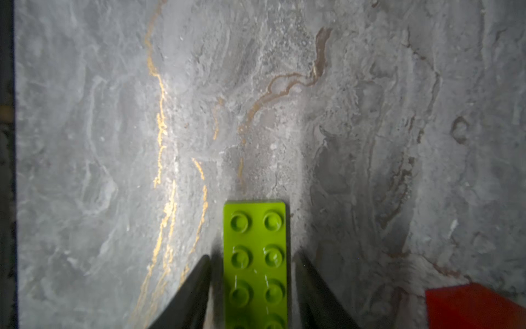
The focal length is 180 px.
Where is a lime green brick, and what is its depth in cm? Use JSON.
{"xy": [254, 223], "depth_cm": 9.5}
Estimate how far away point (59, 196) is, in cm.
9.8
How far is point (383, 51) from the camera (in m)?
0.10
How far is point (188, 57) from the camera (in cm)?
10.1
